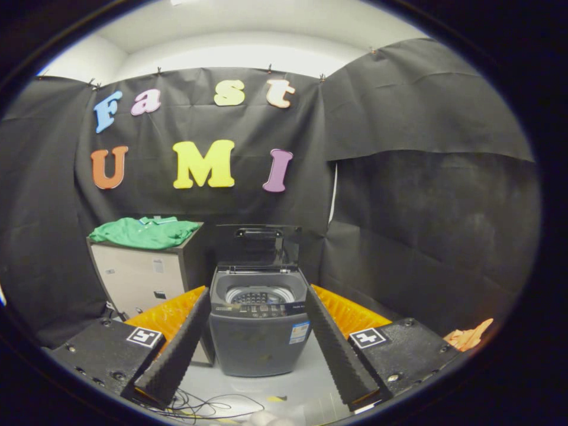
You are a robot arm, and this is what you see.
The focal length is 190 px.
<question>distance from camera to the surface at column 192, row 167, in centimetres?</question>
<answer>95.9 centimetres, roughly.</answer>
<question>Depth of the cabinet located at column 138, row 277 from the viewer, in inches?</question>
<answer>17.3 inches, roughly.</answer>
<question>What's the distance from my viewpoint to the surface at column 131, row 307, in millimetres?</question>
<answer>The camera is 444 millimetres from the surface at column 131, row 307.</answer>
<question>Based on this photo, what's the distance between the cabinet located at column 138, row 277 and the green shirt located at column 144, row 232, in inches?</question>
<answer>My estimate is 6.9 inches.</answer>
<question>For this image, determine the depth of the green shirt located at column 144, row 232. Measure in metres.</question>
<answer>0.497 metres from the camera.</answer>
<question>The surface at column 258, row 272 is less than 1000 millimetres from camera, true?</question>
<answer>yes</answer>
